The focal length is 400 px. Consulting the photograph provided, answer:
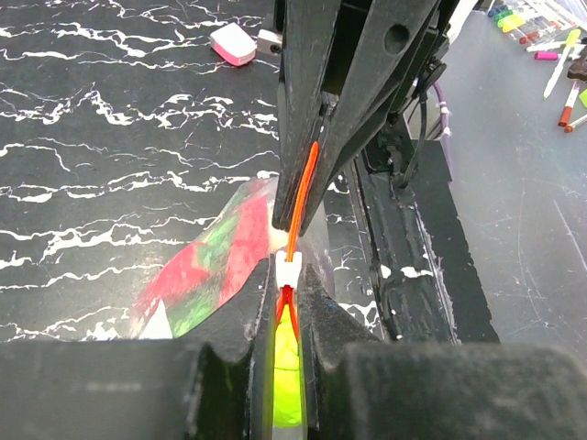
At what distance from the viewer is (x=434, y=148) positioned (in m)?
0.532

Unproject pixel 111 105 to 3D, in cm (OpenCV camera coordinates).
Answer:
(-21.5, -13.5, 46.7)

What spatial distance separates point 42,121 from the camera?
44.1 cm

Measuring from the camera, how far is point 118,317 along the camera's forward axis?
14.61 inches

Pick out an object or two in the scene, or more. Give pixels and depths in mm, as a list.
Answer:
- small white slider (288, 266): 143 mm

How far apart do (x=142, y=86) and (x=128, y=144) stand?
0.284 ft

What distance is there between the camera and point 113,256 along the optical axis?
0.394 metres

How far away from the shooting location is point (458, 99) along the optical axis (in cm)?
58.3

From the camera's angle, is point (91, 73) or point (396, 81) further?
point (91, 73)

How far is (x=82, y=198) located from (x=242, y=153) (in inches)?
7.12

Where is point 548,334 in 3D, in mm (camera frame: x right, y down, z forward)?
(294, 131, 451)

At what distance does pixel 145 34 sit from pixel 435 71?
1.217 ft

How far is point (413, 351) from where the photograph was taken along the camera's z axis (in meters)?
0.033

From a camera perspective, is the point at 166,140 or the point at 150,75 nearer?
the point at 166,140

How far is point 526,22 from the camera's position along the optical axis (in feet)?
2.206

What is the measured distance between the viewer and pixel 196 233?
16.53 inches

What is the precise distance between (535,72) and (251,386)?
756 mm
